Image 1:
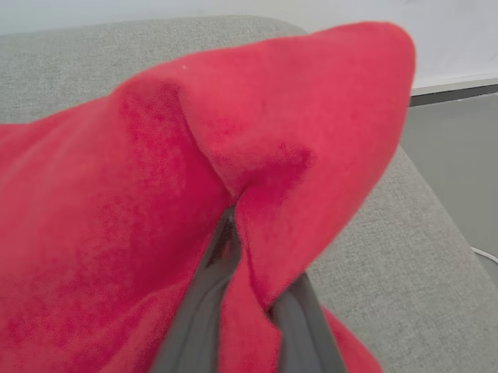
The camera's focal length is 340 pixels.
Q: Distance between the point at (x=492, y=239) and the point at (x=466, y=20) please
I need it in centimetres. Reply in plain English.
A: Looks like 41.3 cm.
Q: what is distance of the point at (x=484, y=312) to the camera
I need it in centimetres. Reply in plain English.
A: 19.3 cm from the camera.
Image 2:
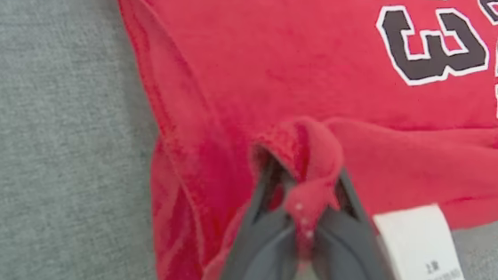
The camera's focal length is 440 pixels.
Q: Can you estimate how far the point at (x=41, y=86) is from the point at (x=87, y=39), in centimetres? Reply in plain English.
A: roughly 2.1 cm
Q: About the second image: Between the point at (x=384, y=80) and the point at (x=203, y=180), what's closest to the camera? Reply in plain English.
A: The point at (x=203, y=180), by the look of it.
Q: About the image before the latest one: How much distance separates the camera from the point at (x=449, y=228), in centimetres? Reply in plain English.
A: It's 22.0 cm away.
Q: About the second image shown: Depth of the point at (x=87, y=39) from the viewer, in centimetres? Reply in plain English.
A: The camera is 14.7 cm from the point at (x=87, y=39).
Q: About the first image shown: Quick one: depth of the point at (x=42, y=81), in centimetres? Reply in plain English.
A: About 22.9 cm.
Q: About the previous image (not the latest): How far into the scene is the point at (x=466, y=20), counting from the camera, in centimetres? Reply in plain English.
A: Looks like 60.0 cm.
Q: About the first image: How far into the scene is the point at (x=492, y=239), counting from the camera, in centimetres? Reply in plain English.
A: It's roughly 62.9 cm from the lens.
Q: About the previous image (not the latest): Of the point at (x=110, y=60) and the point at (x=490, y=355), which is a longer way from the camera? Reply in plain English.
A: I'd go with the point at (x=110, y=60).
